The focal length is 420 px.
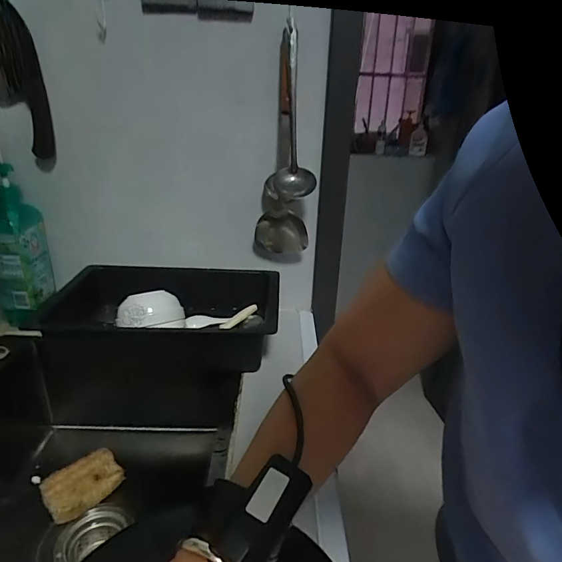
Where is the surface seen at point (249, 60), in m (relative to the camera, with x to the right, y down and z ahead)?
(-0.057, -0.398, 0.757)

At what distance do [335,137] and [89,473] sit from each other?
26.75 inches

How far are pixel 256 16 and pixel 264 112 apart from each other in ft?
0.731

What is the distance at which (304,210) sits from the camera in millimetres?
758

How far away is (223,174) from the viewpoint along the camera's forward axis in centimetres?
98.9

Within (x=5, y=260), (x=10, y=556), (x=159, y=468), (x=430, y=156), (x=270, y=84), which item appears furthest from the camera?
(x=430, y=156)

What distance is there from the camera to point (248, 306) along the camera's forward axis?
806 mm

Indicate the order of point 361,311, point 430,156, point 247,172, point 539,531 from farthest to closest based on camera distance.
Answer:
1. point 430,156
2. point 247,172
3. point 361,311
4. point 539,531

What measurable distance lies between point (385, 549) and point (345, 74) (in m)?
1.187

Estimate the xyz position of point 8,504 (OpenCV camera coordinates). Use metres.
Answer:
(-0.408, 0.335, 0.630)

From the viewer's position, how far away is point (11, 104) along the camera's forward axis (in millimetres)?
682

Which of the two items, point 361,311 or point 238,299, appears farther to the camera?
point 238,299

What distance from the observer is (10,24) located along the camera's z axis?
63.1cm

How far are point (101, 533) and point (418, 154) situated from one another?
214.9cm

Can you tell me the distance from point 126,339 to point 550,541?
0.515m

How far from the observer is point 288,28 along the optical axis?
2.171 ft

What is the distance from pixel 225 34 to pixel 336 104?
216 millimetres

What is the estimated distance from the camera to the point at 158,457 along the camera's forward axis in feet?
2.532

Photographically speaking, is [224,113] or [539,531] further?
[224,113]

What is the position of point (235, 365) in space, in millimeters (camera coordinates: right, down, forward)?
(-69, 128, 635)

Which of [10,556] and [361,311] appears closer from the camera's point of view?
[361,311]

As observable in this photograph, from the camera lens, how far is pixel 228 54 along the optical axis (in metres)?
0.683

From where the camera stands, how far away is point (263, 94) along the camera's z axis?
869mm
